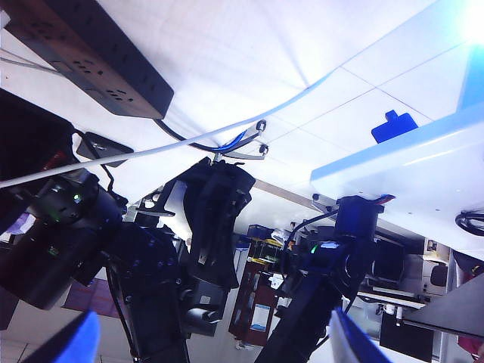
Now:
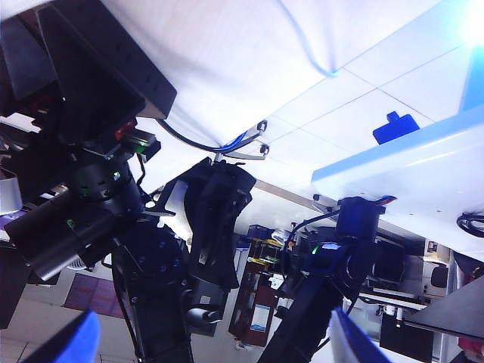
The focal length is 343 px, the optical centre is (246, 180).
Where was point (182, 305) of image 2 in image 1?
[178, 304]
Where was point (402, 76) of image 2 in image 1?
[401, 75]
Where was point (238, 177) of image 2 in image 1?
[237, 177]
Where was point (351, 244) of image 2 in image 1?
[350, 243]
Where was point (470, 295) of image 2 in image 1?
[469, 293]
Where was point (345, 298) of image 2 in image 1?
[344, 297]
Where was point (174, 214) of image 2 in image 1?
[173, 214]
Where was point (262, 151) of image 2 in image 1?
[261, 151]
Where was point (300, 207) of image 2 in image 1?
[300, 207]
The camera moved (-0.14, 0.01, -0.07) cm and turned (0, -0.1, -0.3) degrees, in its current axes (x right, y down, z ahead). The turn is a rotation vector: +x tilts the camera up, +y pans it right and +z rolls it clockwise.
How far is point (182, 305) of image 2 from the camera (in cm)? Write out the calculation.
In image 1: (178, 304)
Lens distortion: small
Corrected for the turn = (178, 304) rotated by (0, 0.1, 0.3) degrees = (178, 304)
Parallax in x = 178 - 182 = -4 px, too small to triangulate
Estimated depth ~ 36.7 cm
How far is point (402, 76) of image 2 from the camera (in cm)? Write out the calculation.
In image 1: (401, 75)
Lens distortion: small
Corrected for the turn = (401, 75) rotated by (0, 0.1, 0.3) degrees = (402, 76)
Parallax in x = 402 - 402 = 0 px, too small to triangulate
Estimated depth ~ 139.6 cm
